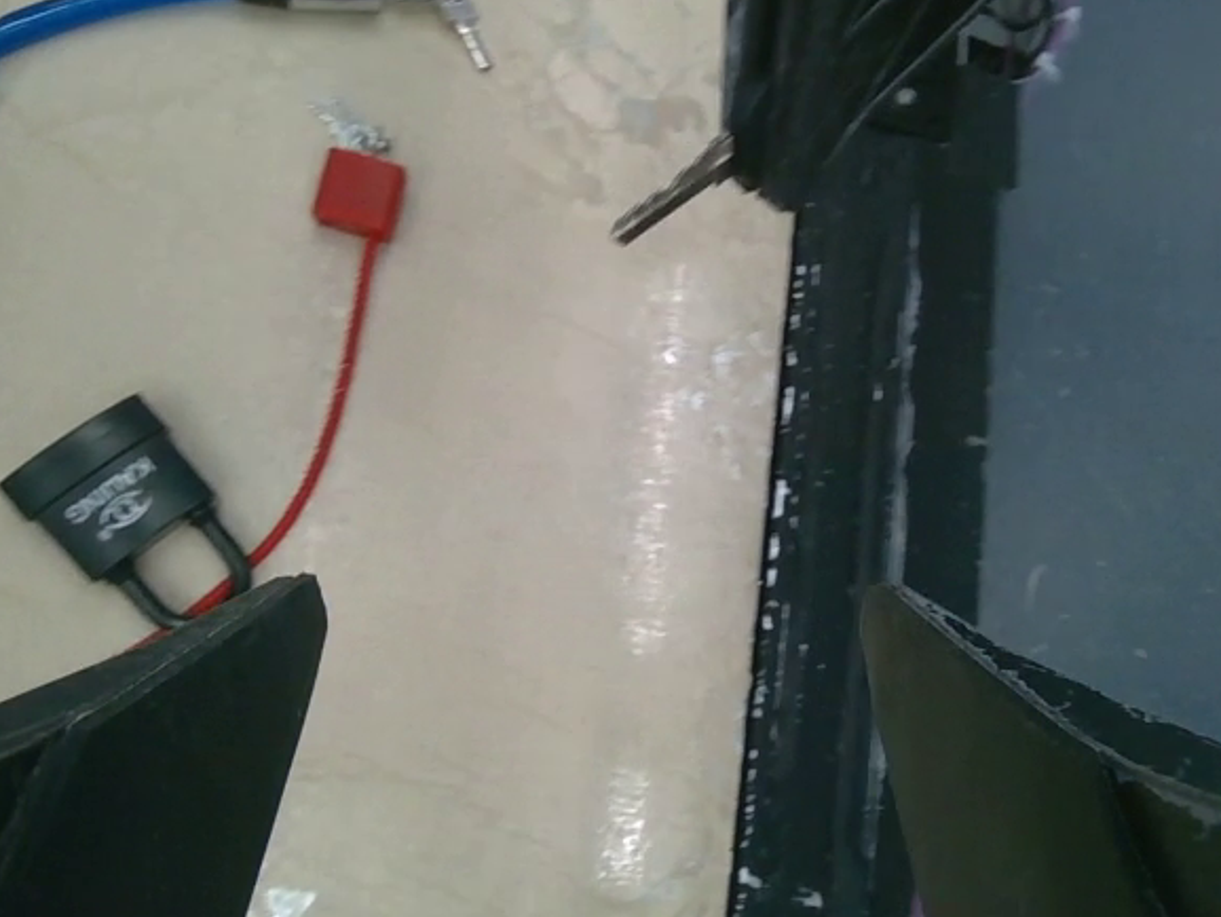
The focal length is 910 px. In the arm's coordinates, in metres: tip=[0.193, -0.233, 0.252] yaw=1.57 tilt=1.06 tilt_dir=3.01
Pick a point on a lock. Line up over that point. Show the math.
Lock: pixel (110, 487)
Going straight down, the gripper lands at: (471, 624)
Offset right in the image ~ -0.134 m
Offset up in the image ~ 0.046 m
Image right, in the arm's axes = (cos(yaw), sin(yaw)) = (cos(1.57), sin(1.57)) = (0.001, 1.000)
Image up, in the arm's axes = (-sin(yaw), cos(yaw)) = (-1.000, 0.001)
Move = offset right * image right + offset up * image up = -0.134 * (0.001, 1.000) + 0.046 * (-1.000, 0.001) = (-0.046, -0.134) m
New position = tip + move = (0.193, -0.233) + (-0.046, -0.134) = (0.147, -0.367) m
Distance to move = sqrt((-0.046)**2 + (-0.134)**2) = 0.142 m
Lined up to begin with (within 0.02 m)? 0.142 >= 0.02, so no
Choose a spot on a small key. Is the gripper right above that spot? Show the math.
Small key: pixel (457, 11)
Going straight down, the gripper lands at: (471, 624)
Offset right in the image ~ -0.021 m
Offset up in the image ~ 0.280 m
Image right, in the arm's axes = (cos(yaw), sin(yaw)) = (cos(1.57), sin(1.57)) = (0.001, 1.000)
Image up, in the arm's axes = (-sin(yaw), cos(yaw)) = (-1.000, 0.001)
Move = offset right * image right + offset up * image up = -0.021 * (0.001, 1.000) + 0.280 * (-1.000, 0.001) = (-0.280, -0.021) m
New position = tip + move = (0.193, -0.233) + (-0.280, -0.021) = (-0.087, -0.254) m
Distance to move = sqrt((-0.280)**2 + (-0.021)**2) = 0.281 m
Lined up (within 0.02 m)? 0.281 >= 0.02, so no
